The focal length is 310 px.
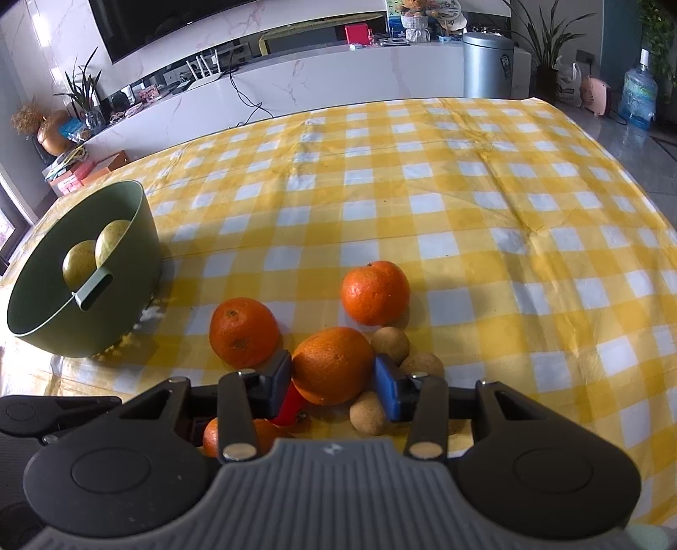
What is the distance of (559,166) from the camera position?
28.6cm

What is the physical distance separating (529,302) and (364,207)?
16.7cm

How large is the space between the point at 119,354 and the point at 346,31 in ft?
5.938

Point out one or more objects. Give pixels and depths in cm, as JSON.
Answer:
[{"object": "green bowl", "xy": [140, 237], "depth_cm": 22.0}]

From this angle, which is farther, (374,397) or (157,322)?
(157,322)

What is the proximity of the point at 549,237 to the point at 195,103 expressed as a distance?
1827mm

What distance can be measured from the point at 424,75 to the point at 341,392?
1.698 meters

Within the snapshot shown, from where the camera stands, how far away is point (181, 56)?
54.78 inches

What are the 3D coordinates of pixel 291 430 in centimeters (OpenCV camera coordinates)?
(-2.5, 8.6, 17.3)

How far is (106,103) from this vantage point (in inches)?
61.63

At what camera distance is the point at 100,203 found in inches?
11.14

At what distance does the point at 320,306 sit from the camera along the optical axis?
228 mm

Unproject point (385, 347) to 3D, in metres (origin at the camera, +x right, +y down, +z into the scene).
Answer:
(0.028, 0.034, 0.167)

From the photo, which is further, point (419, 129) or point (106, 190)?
point (419, 129)

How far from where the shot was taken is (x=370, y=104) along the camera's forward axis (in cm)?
45.2

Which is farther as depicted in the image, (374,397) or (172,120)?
(172,120)

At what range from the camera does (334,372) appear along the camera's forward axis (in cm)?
13.9

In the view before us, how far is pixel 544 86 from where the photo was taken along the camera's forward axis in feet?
4.123
